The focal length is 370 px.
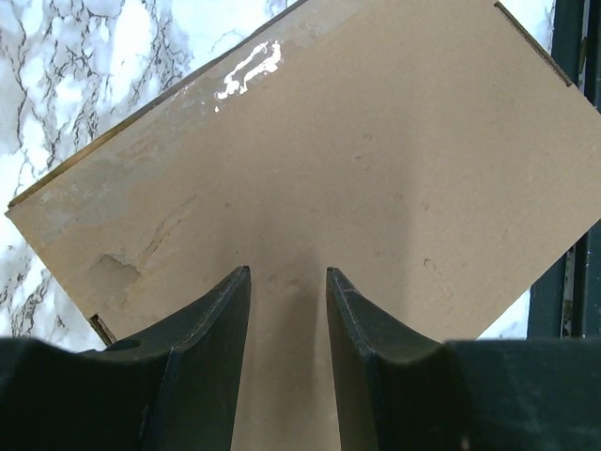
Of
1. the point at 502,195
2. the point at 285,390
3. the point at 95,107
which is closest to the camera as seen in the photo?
the point at 285,390

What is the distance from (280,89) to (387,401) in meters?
0.159

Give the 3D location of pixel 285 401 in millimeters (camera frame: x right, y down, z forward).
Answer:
(-8, 74, 158)

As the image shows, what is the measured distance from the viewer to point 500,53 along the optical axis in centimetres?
19.1

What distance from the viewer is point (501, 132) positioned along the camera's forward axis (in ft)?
0.609

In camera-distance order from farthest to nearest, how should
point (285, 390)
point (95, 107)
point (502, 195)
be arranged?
1. point (95, 107)
2. point (502, 195)
3. point (285, 390)

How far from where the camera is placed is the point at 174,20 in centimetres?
24.6

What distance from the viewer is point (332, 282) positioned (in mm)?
126

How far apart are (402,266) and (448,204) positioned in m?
0.039

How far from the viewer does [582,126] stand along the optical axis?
7.45 inches

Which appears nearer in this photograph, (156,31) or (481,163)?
(481,163)

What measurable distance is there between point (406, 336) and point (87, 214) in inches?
5.88

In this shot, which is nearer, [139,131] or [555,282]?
[139,131]

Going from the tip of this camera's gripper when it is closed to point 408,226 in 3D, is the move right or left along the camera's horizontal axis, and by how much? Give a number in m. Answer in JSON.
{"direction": "right", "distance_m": 0.057}

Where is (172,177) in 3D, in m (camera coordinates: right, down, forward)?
(-0.060, -0.024, 0.170)

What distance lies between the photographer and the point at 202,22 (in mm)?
248

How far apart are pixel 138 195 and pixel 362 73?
0.124 meters

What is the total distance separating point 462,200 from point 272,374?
121mm

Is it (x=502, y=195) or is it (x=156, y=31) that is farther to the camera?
(x=156, y=31)

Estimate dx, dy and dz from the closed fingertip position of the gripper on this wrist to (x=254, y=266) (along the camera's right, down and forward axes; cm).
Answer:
(-1.5, -0.2, 1.8)

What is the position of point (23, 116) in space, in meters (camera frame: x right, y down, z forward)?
(-0.176, -0.071, 0.229)

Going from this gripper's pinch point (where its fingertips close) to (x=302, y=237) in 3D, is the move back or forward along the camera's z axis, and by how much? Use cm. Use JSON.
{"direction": "forward", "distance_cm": 2.2}

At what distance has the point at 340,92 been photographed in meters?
0.182

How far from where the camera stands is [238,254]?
0.550 ft

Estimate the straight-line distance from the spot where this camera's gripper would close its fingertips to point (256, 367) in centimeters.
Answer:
4.5

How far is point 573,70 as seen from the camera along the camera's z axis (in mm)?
272

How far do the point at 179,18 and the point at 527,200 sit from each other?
0.243m
